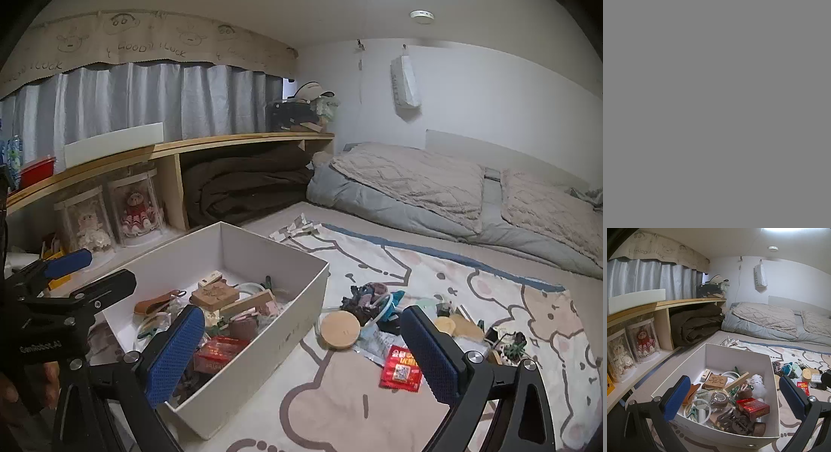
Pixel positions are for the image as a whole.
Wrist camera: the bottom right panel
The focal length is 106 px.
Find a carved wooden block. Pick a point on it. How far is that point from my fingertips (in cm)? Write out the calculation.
Where the fingertips would meet: pixel (733, 373), depth: about 13.1 cm
Carved wooden block: pixel (716, 380), depth: about 35.1 cm
Forward = object depth - fingertip depth = 35.1 - 13.1 = 22.0 cm
Right of the fingertips: about -6.1 cm
Down from the fingertips: about 8.4 cm
Distance = sqrt(forward^2 + right^2 + down^2) = sqrt(22.0^2 + (-6.1)^2 + 8.4^2) = 24.3 cm
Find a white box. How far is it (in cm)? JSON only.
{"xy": [738, 354], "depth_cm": 41.2}
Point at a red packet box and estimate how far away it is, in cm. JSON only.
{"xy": [753, 406], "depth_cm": 22.2}
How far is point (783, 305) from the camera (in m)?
1.20
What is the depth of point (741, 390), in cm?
28.6
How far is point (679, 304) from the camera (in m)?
0.53
